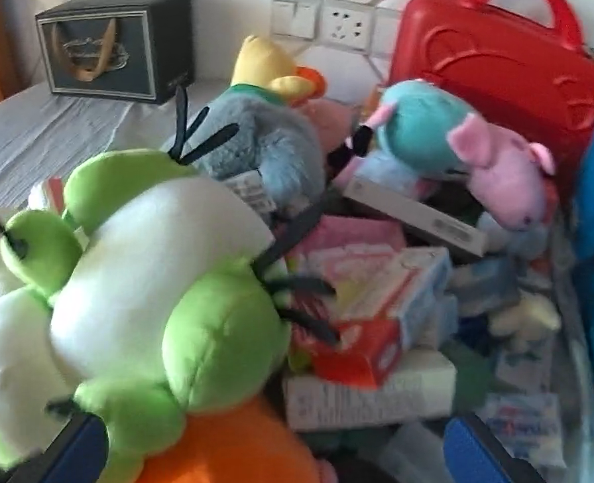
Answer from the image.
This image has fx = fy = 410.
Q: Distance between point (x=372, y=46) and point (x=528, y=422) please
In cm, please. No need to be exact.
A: 54 centimetres.
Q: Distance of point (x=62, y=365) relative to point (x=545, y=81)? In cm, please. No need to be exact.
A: 52 centimetres.
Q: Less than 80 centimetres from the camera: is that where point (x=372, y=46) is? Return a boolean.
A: True
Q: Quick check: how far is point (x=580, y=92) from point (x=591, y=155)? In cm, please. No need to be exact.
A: 11 centimetres.
